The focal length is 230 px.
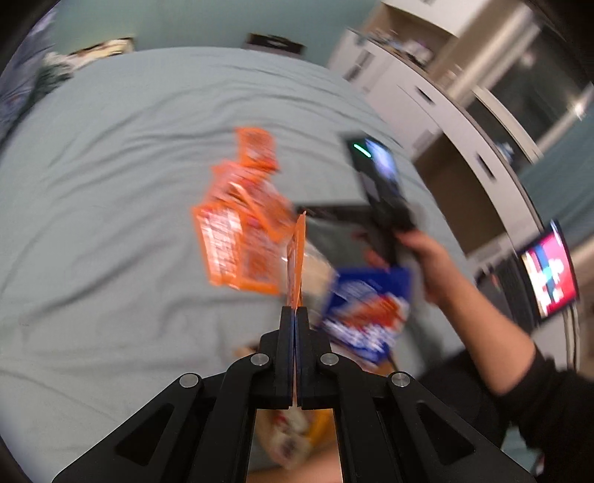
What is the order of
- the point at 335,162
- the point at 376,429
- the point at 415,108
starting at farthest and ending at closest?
the point at 415,108
the point at 335,162
the point at 376,429

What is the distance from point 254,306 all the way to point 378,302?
153mm

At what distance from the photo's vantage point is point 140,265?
0.237 meters

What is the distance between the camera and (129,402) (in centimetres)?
16.5

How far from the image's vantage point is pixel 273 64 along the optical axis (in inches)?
24.75

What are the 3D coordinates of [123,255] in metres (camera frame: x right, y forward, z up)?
(-0.216, 0.231, -0.003)

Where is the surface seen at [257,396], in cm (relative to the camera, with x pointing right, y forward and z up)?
(-1.2, 6.5, -4.8)

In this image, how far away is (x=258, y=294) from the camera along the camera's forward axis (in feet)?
0.935

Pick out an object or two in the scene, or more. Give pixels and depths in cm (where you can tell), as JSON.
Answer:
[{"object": "blue snack bag", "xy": [368, 312], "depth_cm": 19.1}, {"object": "lit screen", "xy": [550, 275]}, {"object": "clear bag", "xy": [316, 268]}]

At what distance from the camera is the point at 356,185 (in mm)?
452

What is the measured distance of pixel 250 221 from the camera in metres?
0.313

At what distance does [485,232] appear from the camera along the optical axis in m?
1.015

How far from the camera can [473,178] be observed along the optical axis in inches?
40.63

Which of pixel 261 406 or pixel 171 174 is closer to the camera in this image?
pixel 261 406

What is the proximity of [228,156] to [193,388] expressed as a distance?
376 millimetres

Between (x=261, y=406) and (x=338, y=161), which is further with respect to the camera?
(x=338, y=161)

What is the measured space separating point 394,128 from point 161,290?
1451mm

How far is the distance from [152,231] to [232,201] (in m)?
0.121
